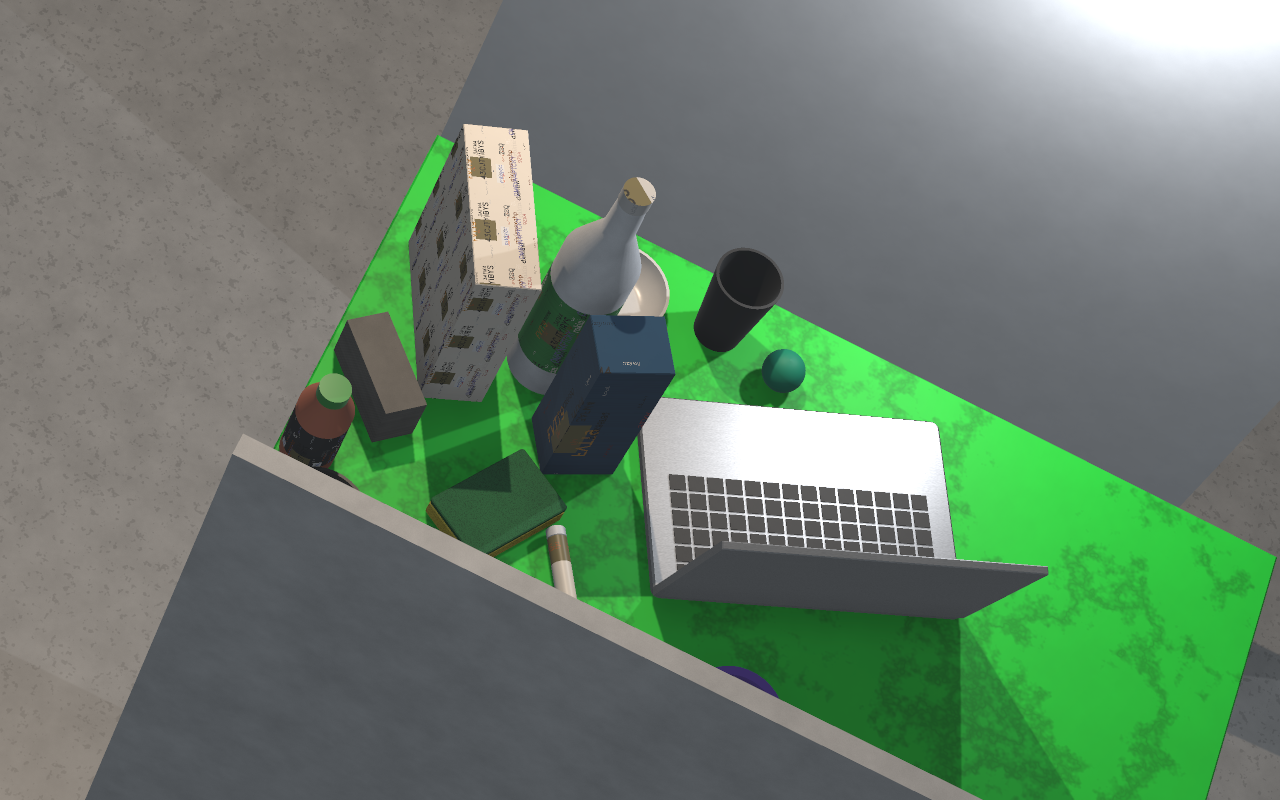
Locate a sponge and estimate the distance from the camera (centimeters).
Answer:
(498,505), 307.0 centimeters

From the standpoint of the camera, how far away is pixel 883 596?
3.10 m

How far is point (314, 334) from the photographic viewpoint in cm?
411.0

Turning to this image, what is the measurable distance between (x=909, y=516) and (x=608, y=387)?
38.3 centimetres

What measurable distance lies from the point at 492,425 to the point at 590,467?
0.10 metres

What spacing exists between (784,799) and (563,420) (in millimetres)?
570

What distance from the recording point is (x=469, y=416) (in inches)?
123.53

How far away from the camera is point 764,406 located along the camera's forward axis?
323.4cm

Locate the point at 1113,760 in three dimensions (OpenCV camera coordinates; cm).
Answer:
(44.9, 34.2, 316.8)

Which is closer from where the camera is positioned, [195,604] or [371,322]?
[195,604]

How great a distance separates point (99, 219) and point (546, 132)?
657 mm

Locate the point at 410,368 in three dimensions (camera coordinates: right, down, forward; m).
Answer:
(-0.212, -0.029, 3.078)

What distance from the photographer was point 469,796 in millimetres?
2789

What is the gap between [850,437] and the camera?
3245 millimetres

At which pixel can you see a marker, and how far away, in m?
[560,559], 3.070 m

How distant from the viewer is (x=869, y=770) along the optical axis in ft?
8.32

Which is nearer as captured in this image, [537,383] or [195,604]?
[195,604]

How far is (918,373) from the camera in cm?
386.6

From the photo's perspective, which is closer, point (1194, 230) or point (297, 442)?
point (297, 442)
